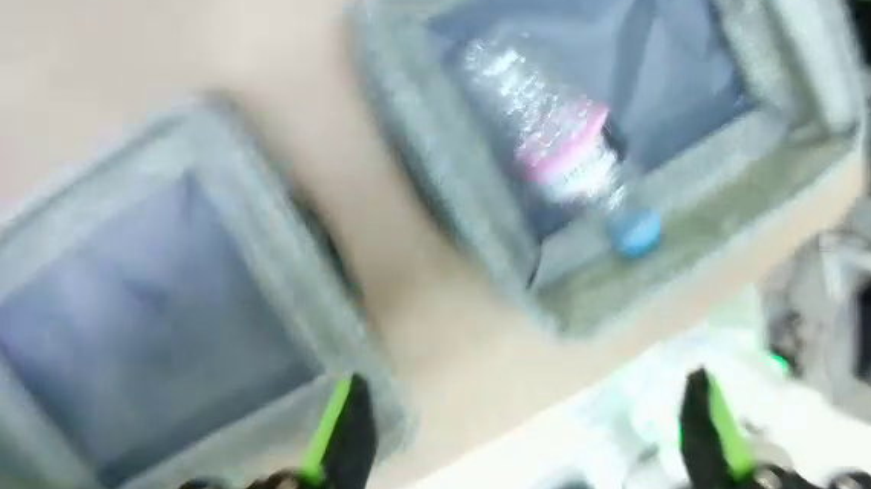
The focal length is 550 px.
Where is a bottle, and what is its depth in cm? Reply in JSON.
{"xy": [552, 126], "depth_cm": 29.4}
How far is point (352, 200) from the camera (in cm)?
32.1
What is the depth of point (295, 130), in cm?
29.9
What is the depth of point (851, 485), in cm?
8.0
